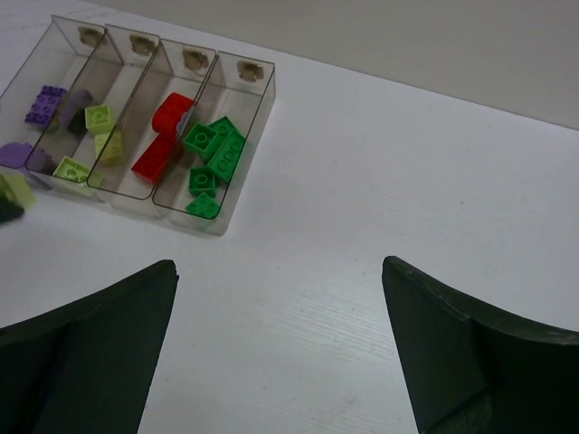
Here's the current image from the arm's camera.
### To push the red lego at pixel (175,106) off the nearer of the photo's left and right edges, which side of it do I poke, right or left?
right

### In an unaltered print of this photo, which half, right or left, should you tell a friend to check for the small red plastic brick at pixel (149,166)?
left

